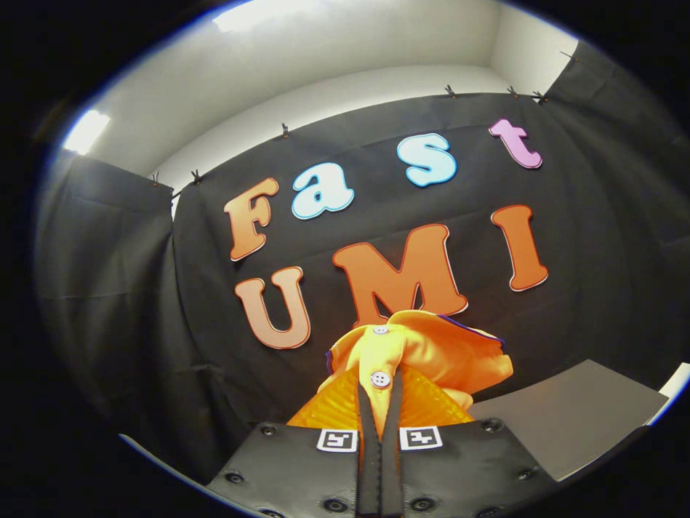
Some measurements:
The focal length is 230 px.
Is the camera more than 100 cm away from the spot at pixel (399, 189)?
Nope
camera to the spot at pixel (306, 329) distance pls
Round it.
82 cm
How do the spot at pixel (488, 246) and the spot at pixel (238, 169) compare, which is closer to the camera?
The spot at pixel (488, 246)
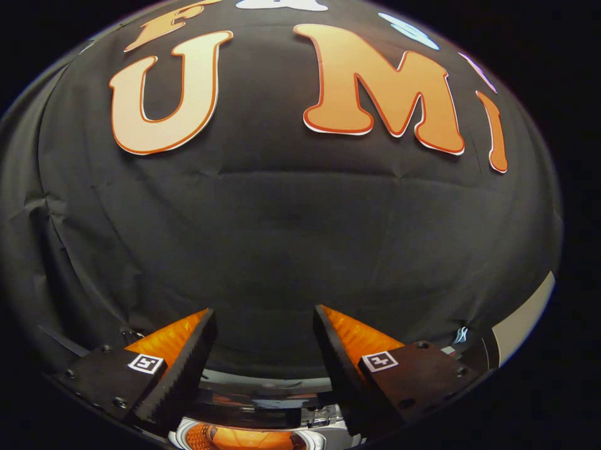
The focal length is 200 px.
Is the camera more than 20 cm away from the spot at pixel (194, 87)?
Yep
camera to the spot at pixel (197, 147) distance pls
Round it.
31 cm
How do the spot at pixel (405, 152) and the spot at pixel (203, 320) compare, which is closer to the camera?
The spot at pixel (203, 320)
